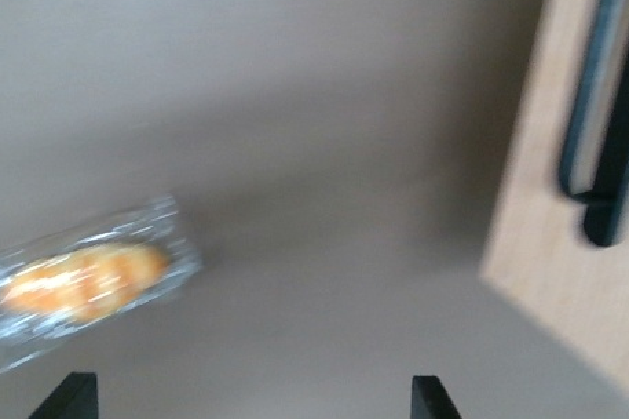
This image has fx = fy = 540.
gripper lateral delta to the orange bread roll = 17 centimetres to the left.
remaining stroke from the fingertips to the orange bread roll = 30 centimetres.
